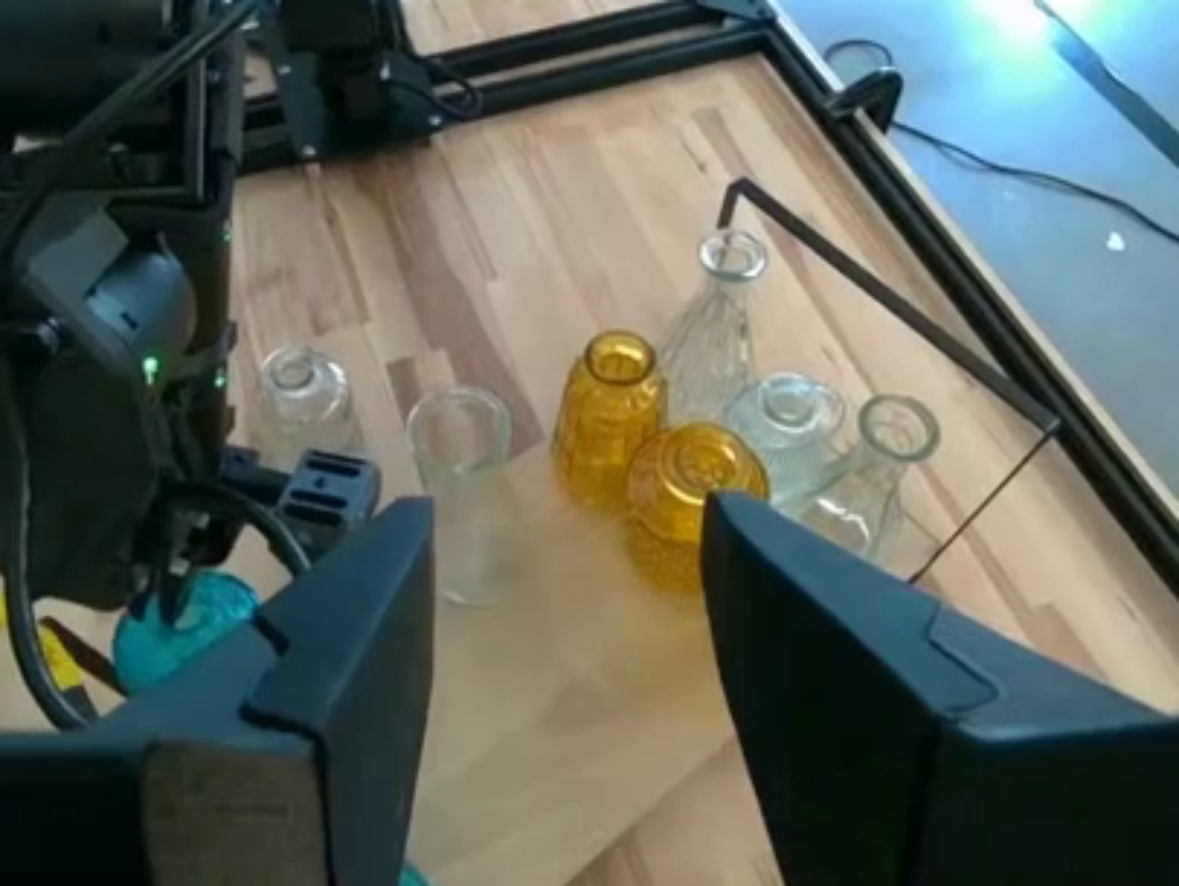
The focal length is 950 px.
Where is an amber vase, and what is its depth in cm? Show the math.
Position in the image: (611, 419)
Edges: (565, 398), (649, 437)
Apparent span = sqrt((649 - 565)**2 + (437 - 398)**2) = 93 px
Actual span ~ 4.9 cm
Distance from the camera = focal length * actual span / apparent span = 950 * 4.9 / 93 = 50.1 cm
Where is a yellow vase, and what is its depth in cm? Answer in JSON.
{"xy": [692, 460], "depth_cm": 46.7}
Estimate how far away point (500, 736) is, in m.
0.49
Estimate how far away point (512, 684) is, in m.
0.50
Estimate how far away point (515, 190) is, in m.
0.77
